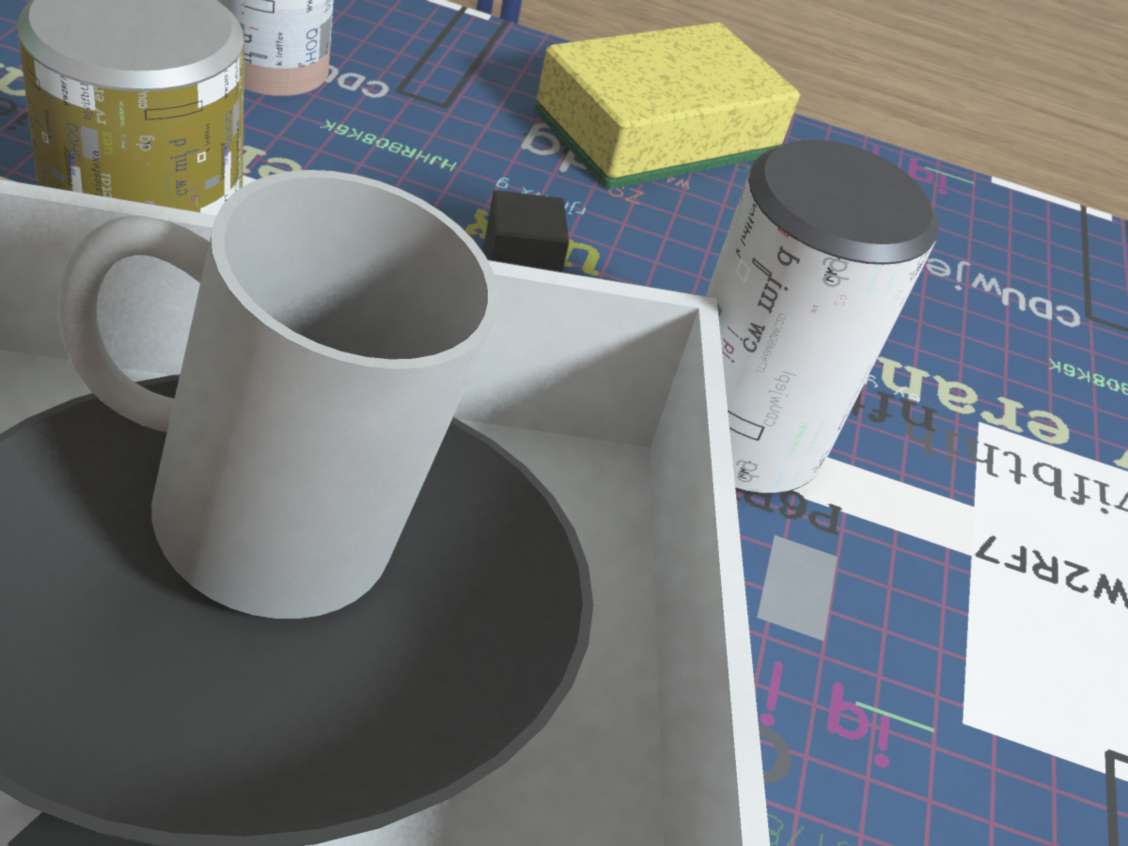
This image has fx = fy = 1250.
What is the distance between the camera and the sponge seen at (663, 102)?
Answer:
0.598 meters
The spot at pixel (982, 3) from the can seen at (810, 299), distance?
Answer:
2.491 meters
How far away does the can seen at (810, 299) sit from the point where this was shot?
Answer:
0.409 meters
How far is the block seen at (527, 230) to the sponge seen at (663, 102)?
Answer:
0.125 meters
